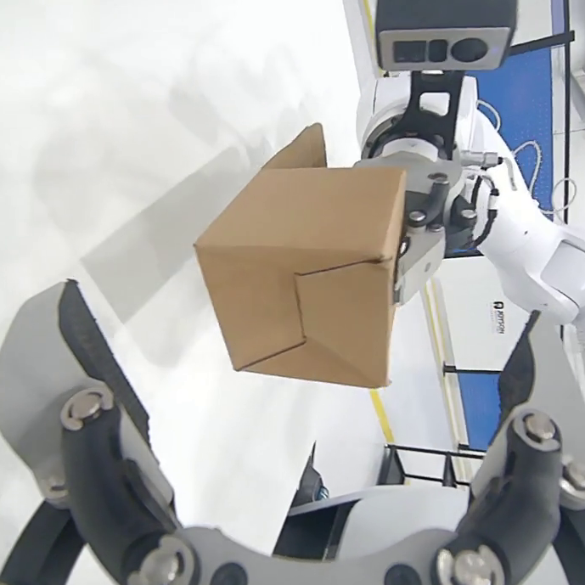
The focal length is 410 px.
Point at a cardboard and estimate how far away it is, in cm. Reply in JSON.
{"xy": [297, 261], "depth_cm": 16.2}
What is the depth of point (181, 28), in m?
0.283
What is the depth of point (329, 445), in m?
1.870
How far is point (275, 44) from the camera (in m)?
0.402
